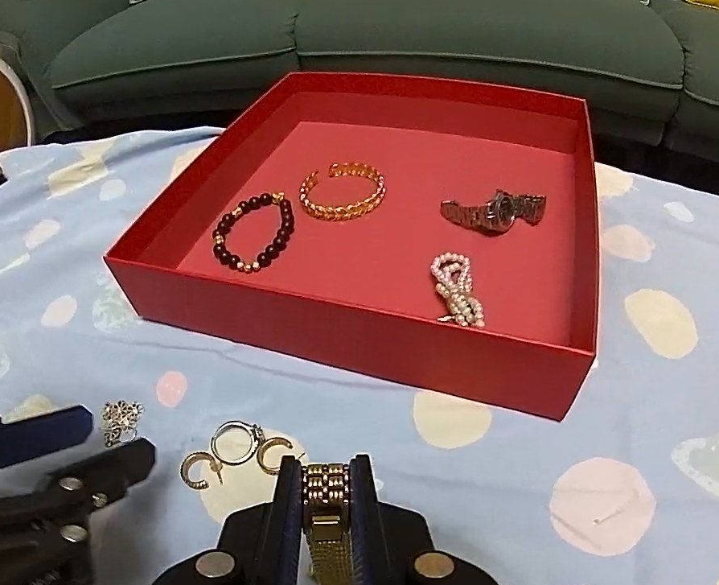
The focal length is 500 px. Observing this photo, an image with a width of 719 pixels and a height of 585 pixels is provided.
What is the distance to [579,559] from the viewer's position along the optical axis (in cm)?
15.7

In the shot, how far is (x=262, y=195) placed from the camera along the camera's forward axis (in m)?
0.329

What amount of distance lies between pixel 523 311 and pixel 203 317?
0.164 meters

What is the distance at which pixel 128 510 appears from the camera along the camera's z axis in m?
0.187

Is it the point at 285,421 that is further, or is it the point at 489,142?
the point at 489,142

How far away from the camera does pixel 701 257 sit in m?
0.263

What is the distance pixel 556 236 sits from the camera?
28.5cm

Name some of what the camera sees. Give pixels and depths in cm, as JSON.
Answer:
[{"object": "long green sofa", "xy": [404, 28], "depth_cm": 76.4}, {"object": "silver watch", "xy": [495, 211], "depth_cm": 28.0}]

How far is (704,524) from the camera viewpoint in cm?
15.6

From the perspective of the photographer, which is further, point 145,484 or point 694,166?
point 694,166

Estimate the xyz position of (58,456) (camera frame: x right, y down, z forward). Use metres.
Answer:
(-0.152, 0.081, 0.207)

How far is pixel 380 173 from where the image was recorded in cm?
34.5

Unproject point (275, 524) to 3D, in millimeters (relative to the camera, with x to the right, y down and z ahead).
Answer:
(-15, 43, 84)

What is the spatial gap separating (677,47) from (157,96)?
1.049m

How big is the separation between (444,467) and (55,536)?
0.148 m

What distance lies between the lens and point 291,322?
0.708 ft

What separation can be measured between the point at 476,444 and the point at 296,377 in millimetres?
89
